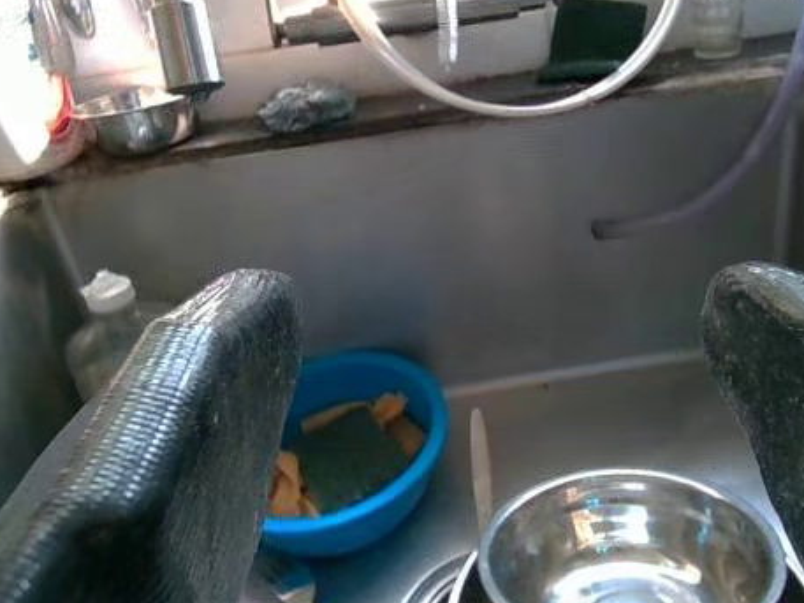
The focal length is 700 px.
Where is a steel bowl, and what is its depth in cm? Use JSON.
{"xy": [613, 566], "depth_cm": 38.6}
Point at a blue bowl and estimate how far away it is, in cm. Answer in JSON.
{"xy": [354, 375], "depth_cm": 52.2}
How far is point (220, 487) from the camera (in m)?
0.070
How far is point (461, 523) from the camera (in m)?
0.438
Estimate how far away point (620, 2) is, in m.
0.496
